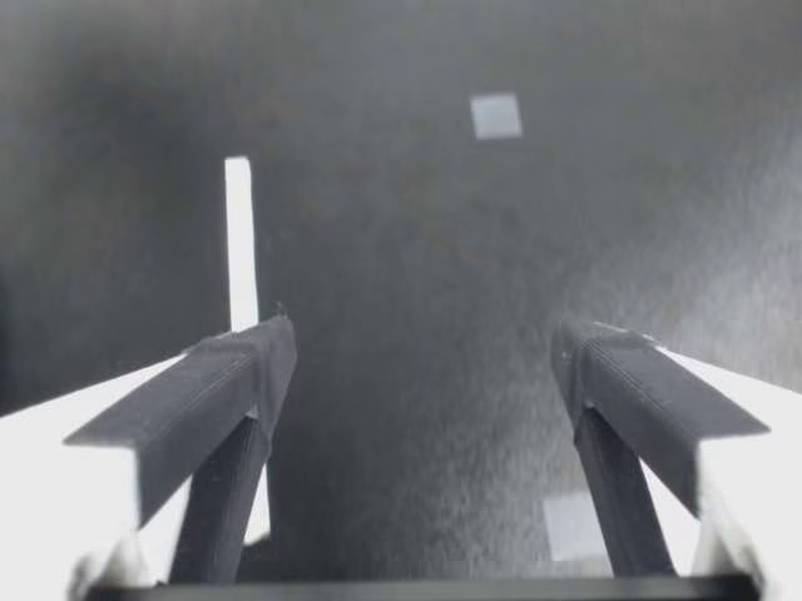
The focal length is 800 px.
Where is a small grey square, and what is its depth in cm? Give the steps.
Position in the image: (496, 115)
Edges: (473, 118), (519, 114)
Size in the image = √((519 − 473)² + (118 − 114)²) = 46 px
Physical size ≈ 1.9 cm
Depth = focal length × physical size ÷ size in the image = 800 × 1.9 ÷ 46 = 33.0 cm
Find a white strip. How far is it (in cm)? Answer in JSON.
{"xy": [243, 297], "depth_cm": 29.4}
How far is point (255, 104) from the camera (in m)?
0.322
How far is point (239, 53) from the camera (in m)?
0.331
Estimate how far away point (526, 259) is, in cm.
30.1
